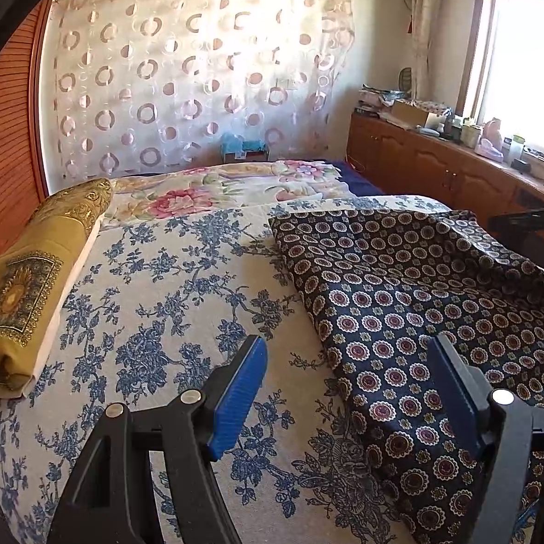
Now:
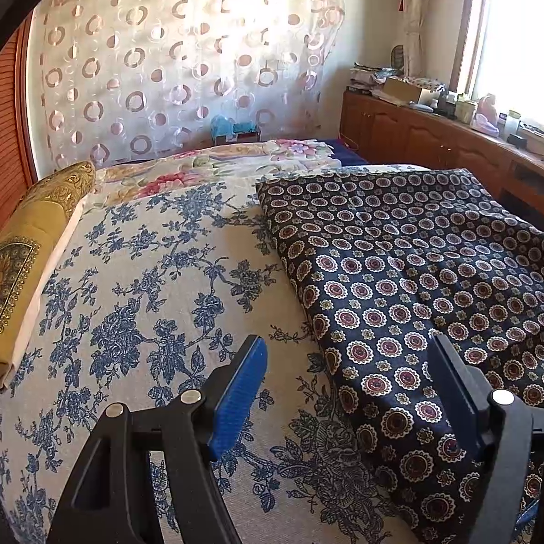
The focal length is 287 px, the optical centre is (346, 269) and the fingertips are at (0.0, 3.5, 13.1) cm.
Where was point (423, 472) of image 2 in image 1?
[419, 488]
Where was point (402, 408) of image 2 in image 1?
[404, 432]
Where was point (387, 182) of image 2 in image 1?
[392, 221]
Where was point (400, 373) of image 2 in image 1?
[403, 401]
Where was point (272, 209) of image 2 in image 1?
[285, 244]
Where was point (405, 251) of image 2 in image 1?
[411, 286]
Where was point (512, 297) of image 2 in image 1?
[511, 334]
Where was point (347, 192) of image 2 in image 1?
[353, 233]
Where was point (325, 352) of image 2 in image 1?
[338, 381]
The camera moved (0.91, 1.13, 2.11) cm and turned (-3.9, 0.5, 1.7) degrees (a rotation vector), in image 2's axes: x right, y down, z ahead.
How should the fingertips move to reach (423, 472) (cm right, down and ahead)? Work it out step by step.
In image 1: (419, 488)
Lens distortion: too large to triangulate
Depth ≈ 10.0 cm
Right of the camera ≈ 3.4 cm
Down from the camera ≈ 9.0 cm
Offset = (right, down, depth) − fingertips = (3.4, 9.0, 10.0) − (0.0, 3.5, 13.1) = (3.4, 5.5, -3.1) cm
Between the fingers? no
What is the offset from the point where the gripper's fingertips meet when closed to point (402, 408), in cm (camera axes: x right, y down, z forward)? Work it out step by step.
In image 1: (404, 432)
Lens distortion: too large to triangulate
Depth ≈ 12.3 cm
Right of the camera ≈ 2.6 cm
Down from the camera ≈ 6.6 cm
Offset = (right, down, depth) − fingertips = (2.6, 6.6, 12.3) − (0.0, 3.5, 13.1) = (2.6, 3.1, -0.8) cm
Between the fingers? no
